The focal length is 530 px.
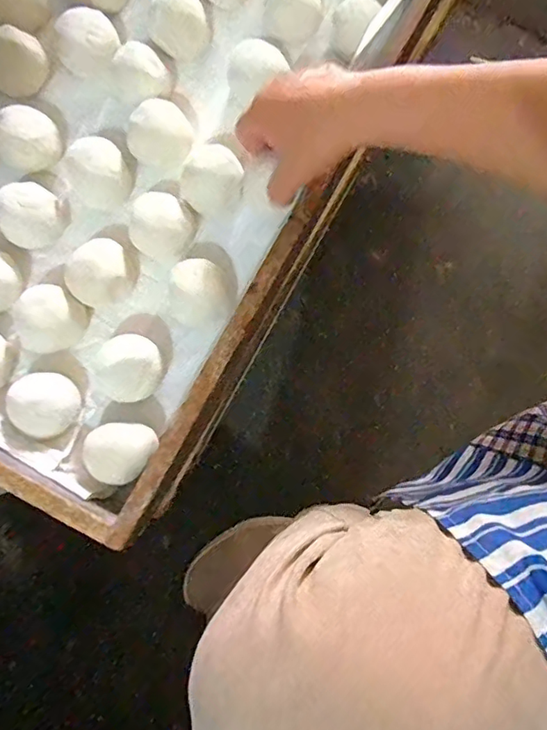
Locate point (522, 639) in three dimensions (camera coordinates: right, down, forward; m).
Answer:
(0.097, 0.107, 0.203)

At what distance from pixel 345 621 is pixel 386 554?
0.046 m

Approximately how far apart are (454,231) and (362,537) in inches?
22.50

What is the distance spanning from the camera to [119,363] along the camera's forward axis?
416 mm

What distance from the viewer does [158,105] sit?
0.463 m

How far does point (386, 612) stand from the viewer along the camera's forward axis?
19.5 centimetres

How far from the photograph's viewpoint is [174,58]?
505 millimetres

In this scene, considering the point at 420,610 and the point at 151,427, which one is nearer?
the point at 420,610

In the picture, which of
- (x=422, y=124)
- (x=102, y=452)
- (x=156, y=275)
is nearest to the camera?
(x=422, y=124)

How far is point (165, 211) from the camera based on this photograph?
0.446 meters

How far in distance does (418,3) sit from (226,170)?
0.221 metres

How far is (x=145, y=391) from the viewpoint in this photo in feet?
1.427

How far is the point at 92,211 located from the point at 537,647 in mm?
460

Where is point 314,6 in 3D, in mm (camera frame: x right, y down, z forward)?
(37, -325, 480)

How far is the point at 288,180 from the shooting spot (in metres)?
0.408

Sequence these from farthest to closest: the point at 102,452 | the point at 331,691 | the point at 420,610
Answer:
the point at 102,452 → the point at 420,610 → the point at 331,691

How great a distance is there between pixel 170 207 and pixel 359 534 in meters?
0.319

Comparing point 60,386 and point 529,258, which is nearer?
point 60,386

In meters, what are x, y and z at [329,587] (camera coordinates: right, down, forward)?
(0.022, 0.089, 0.210)

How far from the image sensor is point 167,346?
0.461 meters

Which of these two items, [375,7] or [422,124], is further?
[375,7]

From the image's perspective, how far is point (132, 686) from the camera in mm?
587

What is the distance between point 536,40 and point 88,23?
2.106 feet
